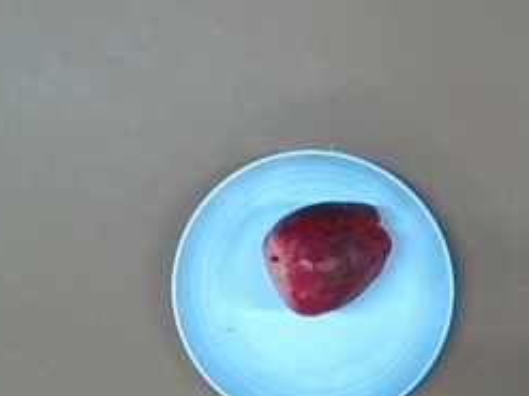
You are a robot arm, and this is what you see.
Would placing the dark red apple require less free space than placing the blue plate at (330, 369)? Answer in JSON.
=> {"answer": "yes"}
Suppose a gap were cut just big enough for the blue plate at (330, 369) to drop through. Could the dark red apple be dropped through it? Answer in JSON.
=> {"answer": "yes"}
